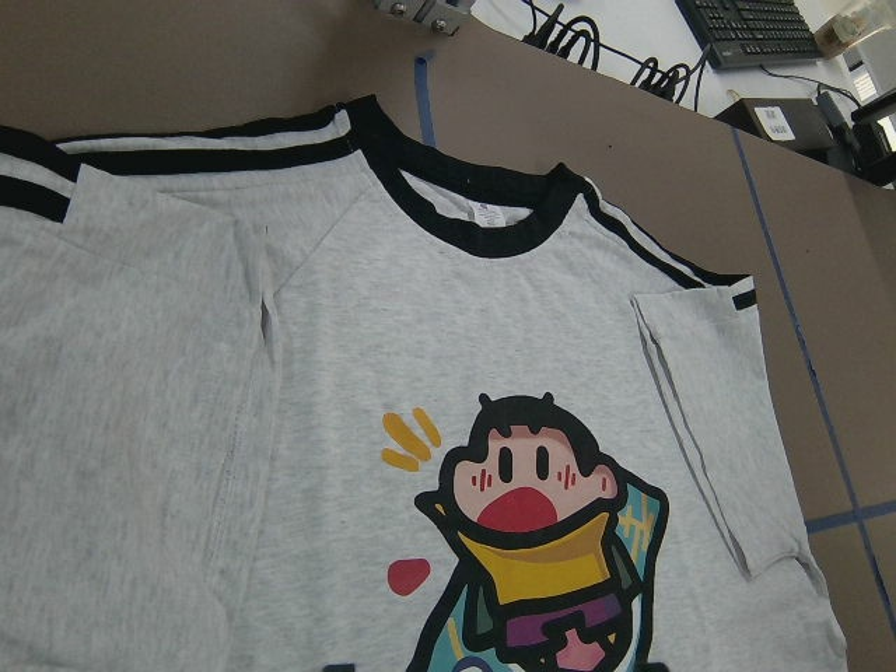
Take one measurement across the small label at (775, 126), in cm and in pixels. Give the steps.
Real size ~ 5.1 cm
Opposite edges: (766, 107), (783, 141)
Apparent size = sqrt((783 - 766)**2 + (141 - 107)**2) = 38 px
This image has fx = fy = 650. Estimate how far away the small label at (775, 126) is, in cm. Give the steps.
Distance = focal length * real size / apparent size = 650 * 5.1 / 38 = 87.2 cm
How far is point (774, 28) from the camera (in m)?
1.105
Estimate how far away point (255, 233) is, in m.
0.326
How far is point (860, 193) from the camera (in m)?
0.830
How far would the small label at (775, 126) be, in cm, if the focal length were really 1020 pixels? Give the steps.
Distance = focal length * real size / apparent size = 1020 * 5.1 / 38 = 136.9 cm
